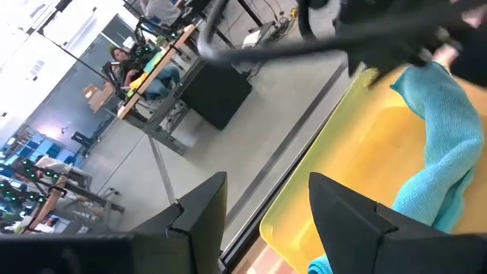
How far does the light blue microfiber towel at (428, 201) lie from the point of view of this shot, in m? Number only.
0.19
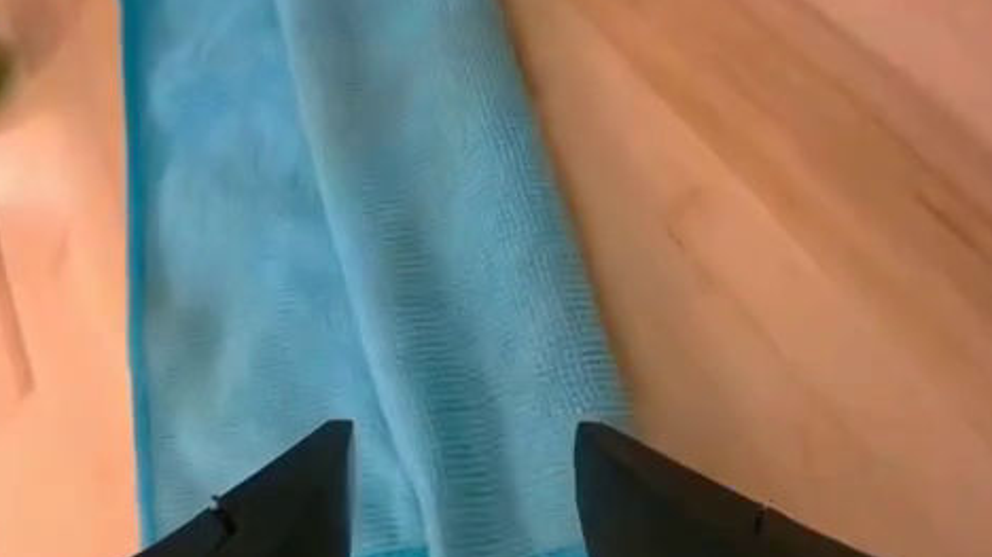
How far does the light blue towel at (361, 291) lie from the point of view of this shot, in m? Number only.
0.17
